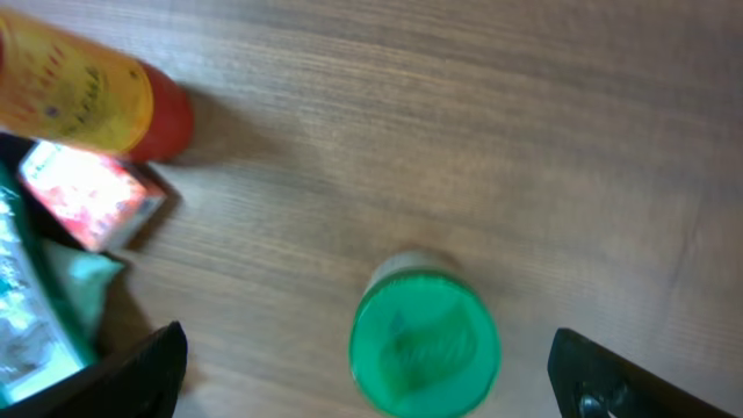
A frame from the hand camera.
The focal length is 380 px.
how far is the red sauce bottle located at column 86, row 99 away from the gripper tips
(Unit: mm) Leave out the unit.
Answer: 171
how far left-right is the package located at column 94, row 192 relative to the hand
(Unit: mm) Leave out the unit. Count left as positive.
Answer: +174
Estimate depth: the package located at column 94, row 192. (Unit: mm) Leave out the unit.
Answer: 236
